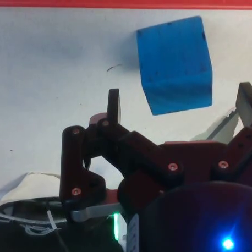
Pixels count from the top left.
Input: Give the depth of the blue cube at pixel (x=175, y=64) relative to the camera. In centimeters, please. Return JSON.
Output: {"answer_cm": 23.6}
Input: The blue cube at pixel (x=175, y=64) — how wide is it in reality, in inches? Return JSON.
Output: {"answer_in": 1.9}
